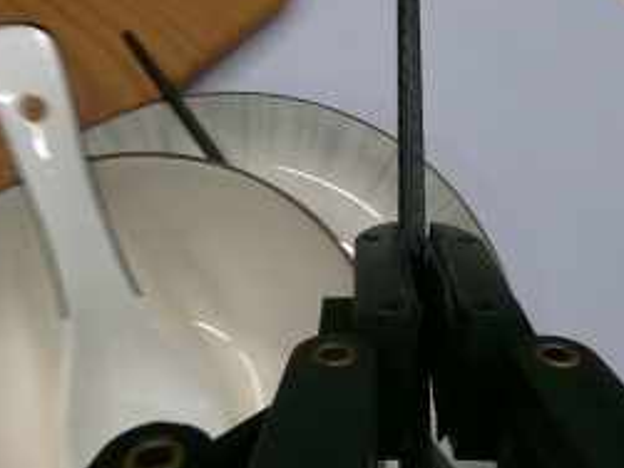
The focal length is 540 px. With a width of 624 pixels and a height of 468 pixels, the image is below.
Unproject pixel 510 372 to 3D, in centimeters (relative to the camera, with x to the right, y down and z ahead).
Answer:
(2.7, 1.8, 6.9)

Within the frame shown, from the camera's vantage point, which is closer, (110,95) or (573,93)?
(110,95)

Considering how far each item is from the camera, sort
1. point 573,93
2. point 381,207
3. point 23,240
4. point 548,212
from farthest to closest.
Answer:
1. point 573,93
2. point 548,212
3. point 381,207
4. point 23,240

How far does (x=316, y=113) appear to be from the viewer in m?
0.205

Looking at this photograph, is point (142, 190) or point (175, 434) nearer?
point (175, 434)

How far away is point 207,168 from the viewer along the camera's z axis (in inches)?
5.59

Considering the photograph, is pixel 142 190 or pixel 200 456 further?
pixel 142 190

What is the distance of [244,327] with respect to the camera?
6.91 inches

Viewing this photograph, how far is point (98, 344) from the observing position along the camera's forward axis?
0.146 metres

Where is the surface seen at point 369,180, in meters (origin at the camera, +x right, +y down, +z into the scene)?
(0.023, -0.021, 0.209)

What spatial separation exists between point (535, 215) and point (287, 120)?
4.63 inches

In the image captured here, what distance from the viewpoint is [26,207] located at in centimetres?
13.5

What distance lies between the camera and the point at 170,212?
0.154 meters

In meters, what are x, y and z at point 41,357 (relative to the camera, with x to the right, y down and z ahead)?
(-0.073, 0.034, 0.154)

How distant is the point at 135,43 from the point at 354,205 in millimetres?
110

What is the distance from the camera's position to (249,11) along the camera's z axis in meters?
0.256

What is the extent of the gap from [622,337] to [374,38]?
0.178m

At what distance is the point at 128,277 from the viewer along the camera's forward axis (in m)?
0.143

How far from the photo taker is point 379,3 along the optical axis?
0.271m

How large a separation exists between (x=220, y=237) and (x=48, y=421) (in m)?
0.069

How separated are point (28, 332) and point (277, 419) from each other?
0.115 meters

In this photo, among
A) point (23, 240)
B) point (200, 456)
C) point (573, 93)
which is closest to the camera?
point (200, 456)

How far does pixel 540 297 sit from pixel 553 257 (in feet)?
0.068
